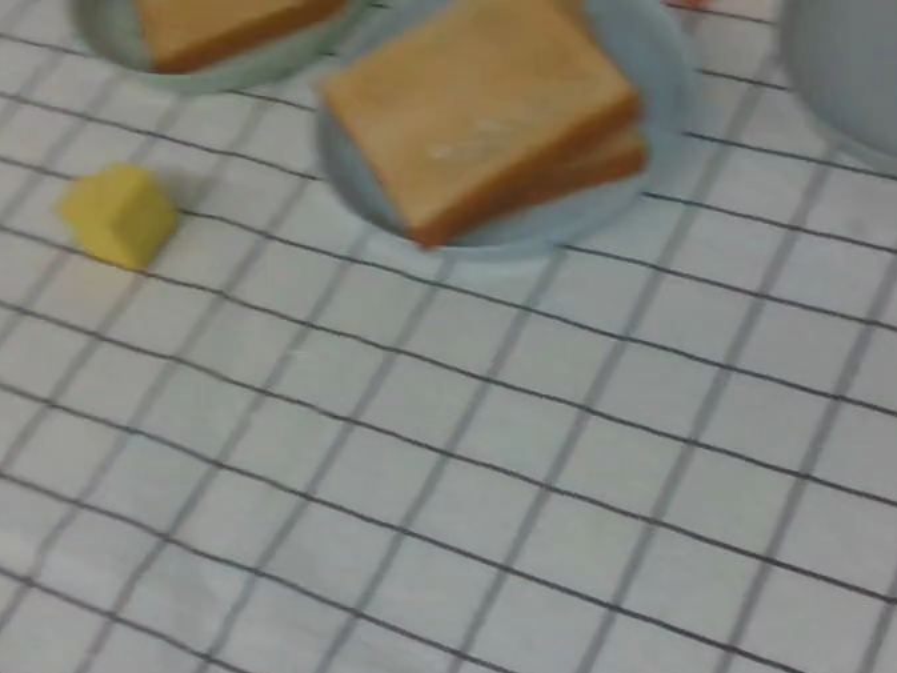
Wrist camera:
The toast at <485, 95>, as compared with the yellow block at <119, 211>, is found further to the right in the image.
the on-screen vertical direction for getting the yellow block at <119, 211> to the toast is up
